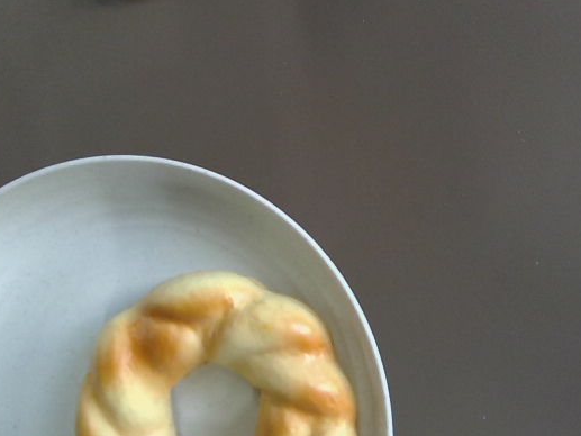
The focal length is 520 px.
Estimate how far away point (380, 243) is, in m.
0.368
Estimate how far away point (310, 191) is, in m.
0.383
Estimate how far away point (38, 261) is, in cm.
21.3
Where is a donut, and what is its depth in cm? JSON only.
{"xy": [220, 318], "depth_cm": 22.0}
